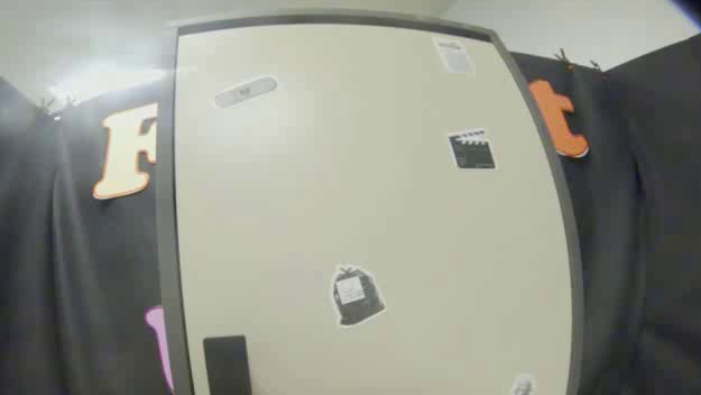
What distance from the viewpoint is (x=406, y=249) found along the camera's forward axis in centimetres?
27.8

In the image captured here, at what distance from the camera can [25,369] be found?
0.47 m

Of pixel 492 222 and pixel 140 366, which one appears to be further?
pixel 140 366

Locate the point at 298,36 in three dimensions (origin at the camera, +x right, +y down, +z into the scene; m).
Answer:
(-0.040, -0.189, 0.336)

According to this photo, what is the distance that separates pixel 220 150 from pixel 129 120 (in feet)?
2.52

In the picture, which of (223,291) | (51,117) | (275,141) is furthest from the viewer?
(51,117)

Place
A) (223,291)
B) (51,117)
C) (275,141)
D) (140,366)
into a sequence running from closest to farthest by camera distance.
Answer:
1. (223,291)
2. (275,141)
3. (140,366)
4. (51,117)

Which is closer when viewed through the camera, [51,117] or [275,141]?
[275,141]

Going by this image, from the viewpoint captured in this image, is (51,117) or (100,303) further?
(51,117)

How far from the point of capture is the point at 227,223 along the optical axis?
0.26 m

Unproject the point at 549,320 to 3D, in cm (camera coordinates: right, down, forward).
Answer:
(19.0, 11.1, 28.8)

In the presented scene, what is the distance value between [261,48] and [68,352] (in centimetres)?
84.7

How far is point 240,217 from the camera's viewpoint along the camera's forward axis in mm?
264

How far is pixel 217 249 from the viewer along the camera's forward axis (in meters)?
0.25

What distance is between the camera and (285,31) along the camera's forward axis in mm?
337

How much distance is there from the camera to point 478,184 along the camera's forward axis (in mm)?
310

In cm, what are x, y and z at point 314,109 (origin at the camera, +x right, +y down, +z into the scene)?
(-2.7, -8.7, 30.5)

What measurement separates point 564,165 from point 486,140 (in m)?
0.70

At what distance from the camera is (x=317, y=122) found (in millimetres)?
301

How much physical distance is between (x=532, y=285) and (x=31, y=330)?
93.9 cm

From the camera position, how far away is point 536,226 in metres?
0.31

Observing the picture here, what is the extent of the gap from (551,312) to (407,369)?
0.508 feet

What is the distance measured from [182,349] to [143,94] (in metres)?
0.94
